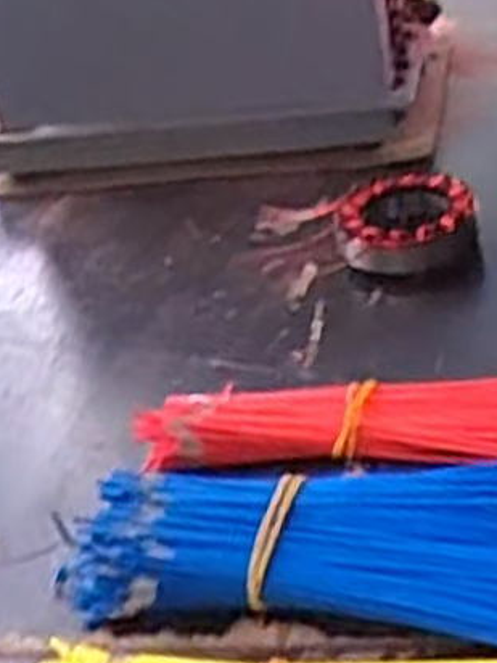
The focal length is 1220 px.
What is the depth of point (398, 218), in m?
0.746
